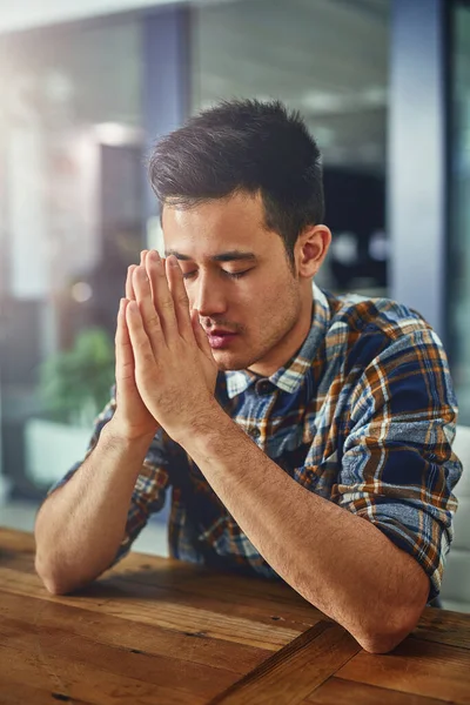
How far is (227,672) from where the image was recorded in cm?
108

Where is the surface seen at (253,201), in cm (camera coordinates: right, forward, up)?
(3, 145, 25)

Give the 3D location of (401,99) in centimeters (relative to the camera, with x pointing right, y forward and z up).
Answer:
(61, 322, 93)

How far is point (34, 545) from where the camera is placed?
1.67 metres

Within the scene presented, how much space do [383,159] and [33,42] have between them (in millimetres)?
3781

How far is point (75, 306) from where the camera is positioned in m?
4.34

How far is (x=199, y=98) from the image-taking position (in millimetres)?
3930

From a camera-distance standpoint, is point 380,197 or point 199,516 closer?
point 199,516

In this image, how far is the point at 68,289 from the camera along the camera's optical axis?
172 inches

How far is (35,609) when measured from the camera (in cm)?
133

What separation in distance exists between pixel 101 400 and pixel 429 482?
297cm

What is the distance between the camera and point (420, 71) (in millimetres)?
3182

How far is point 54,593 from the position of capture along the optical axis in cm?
141

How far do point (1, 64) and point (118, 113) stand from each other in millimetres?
673

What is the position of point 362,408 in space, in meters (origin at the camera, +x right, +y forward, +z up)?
(0.20, 1.40, -0.09)

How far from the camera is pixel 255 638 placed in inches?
46.7

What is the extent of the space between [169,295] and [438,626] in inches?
24.8

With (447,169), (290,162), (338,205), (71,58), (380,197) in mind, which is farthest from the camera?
(380,197)

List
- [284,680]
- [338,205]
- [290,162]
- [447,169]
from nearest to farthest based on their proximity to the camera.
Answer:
[284,680] < [290,162] < [447,169] < [338,205]

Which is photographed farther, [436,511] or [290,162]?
[290,162]

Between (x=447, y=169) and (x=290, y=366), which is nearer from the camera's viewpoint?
(x=290, y=366)

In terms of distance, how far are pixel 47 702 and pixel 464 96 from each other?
2.79 meters

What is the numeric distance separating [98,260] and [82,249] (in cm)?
11
